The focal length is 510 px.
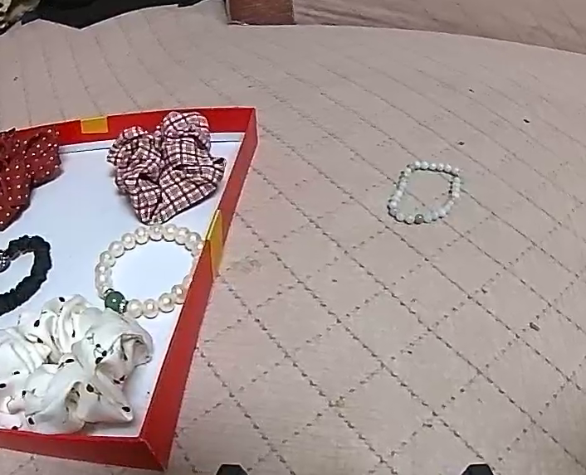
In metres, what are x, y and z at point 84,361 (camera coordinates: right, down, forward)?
(-0.084, 0.045, 0.186)

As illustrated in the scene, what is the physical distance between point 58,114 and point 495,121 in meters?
0.41

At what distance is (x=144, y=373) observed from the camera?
0.746 feet

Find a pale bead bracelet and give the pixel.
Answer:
(425,191)

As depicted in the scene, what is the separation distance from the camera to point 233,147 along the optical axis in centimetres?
36.9

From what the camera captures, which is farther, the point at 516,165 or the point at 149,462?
the point at 516,165

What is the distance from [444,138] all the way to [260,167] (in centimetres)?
14.0

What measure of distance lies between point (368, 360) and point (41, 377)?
0.484 ft

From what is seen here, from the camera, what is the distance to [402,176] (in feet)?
1.11

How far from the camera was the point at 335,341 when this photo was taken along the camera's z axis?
9.51 inches

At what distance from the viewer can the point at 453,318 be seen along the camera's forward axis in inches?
9.76

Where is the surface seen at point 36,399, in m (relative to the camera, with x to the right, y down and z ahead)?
(-0.102, 0.058, 0.175)

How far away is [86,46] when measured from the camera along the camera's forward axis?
0.59 metres

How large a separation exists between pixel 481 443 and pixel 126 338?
0.15m

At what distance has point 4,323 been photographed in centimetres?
26.2

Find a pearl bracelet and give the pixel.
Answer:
(149, 281)

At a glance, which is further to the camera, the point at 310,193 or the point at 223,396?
the point at 310,193

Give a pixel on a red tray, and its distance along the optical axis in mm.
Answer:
(187,331), 230 mm

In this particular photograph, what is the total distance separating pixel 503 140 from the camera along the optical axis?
14.62 inches

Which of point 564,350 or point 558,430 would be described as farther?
point 564,350
